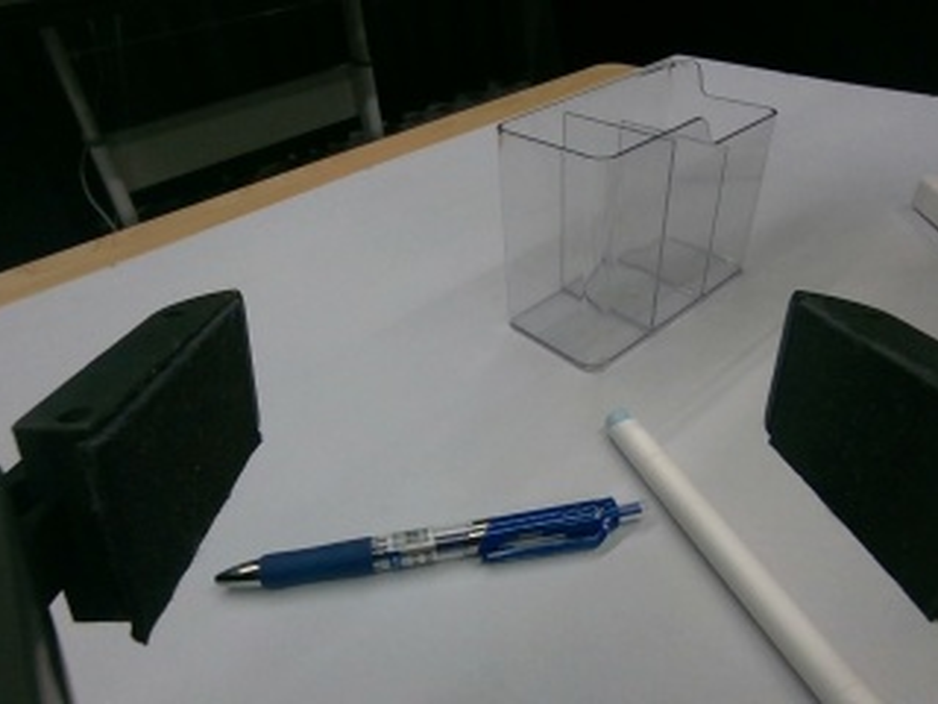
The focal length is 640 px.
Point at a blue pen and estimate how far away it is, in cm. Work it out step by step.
Location: (561, 529)
Endpoints: (230, 583), (635, 518)
Size in the image = √((635 - 230)² + (583 - 518)²) = 410 px
Physical size ≈ 14.4 cm
Distance = focal length × physical size / size in the image = 640 × 14.4 / 410 = 22.5 cm
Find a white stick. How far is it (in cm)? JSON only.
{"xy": [704, 523], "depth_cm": 21.3}
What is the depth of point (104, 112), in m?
1.830
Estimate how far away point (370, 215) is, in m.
0.448
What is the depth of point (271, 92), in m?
1.865
